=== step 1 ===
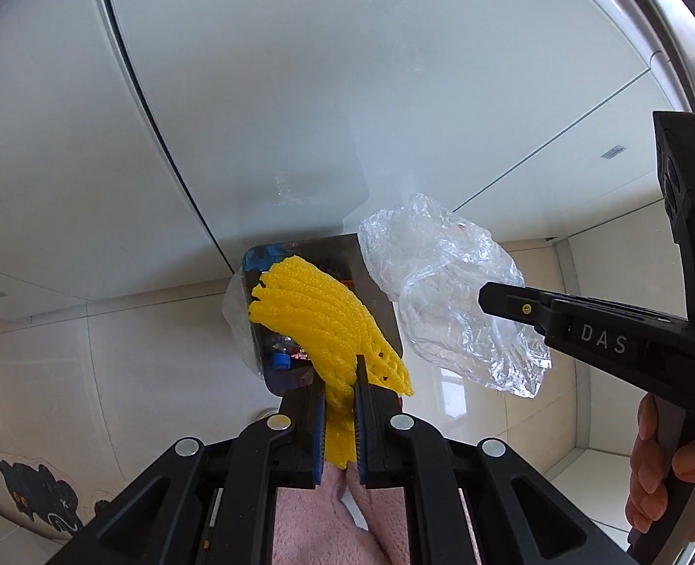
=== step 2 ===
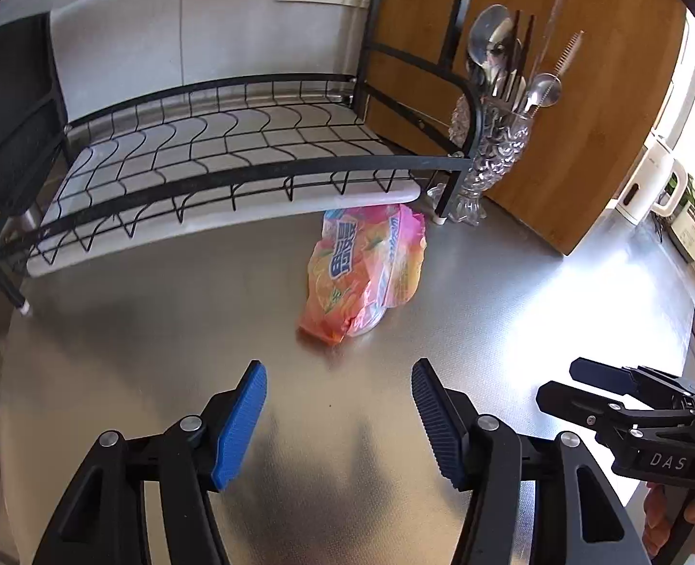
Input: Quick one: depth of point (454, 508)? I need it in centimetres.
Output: Somewhere near 12.4 cm.
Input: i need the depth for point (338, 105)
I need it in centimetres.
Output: It's about 33.9 cm away.
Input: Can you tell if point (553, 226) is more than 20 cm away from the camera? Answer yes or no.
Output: Yes.
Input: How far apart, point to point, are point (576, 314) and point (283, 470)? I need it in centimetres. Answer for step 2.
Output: Close to 29.4 cm.
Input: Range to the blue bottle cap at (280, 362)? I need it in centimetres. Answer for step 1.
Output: Estimated at 44.0 cm.
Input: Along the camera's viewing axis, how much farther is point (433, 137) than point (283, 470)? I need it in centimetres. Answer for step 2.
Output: 11.0 cm farther.
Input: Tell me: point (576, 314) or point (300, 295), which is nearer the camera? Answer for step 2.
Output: Point (300, 295) is closer to the camera.
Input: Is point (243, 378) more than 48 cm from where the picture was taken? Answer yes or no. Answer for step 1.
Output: Yes.
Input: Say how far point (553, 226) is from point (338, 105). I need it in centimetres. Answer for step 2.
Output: They're about 30.5 cm apart.
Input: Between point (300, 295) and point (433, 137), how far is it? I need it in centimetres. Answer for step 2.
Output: That's roughly 18.2 cm.
